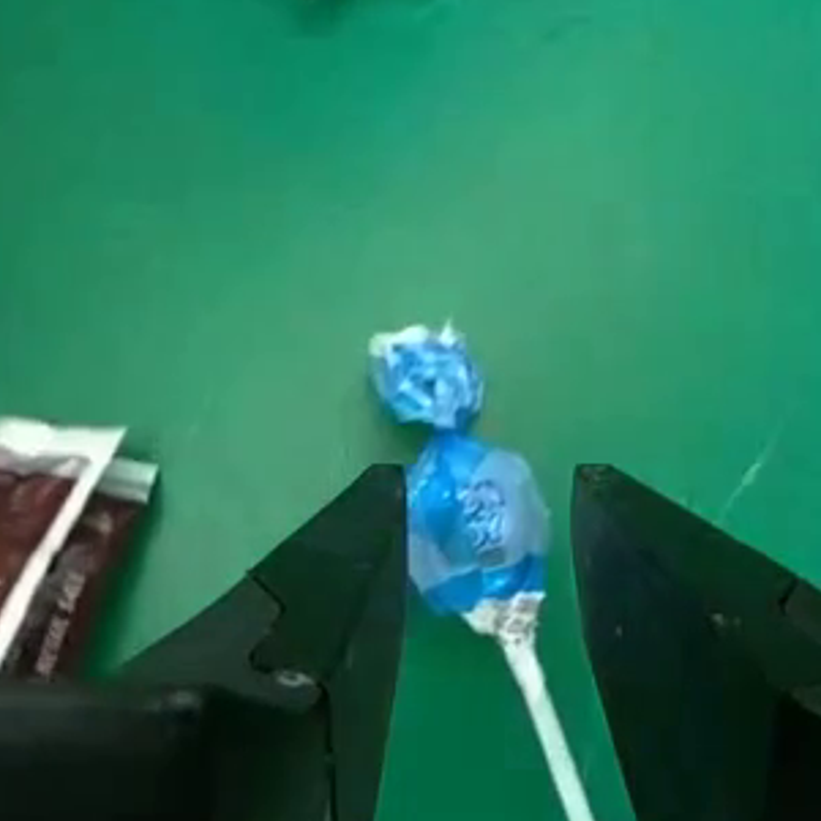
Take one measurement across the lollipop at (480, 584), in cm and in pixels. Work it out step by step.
Physical size ~ 1.6 cm
Endpoints: (425, 595), (542, 572)
Apparent size = sqrt((542 - 425)**2 + (595 - 572)**2) = 119 px
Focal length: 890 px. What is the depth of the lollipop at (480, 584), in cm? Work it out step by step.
Distance from the camera = focal length * physical size / apparent size = 890 * 1.6 / 119 = 12.0 cm
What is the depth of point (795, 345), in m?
0.138
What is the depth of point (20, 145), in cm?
14.9
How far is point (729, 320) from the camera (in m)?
0.139
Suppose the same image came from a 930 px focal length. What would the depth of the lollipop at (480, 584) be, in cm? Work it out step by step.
Distance from the camera = focal length * physical size / apparent size = 930 * 1.6 / 119 = 12.5 cm
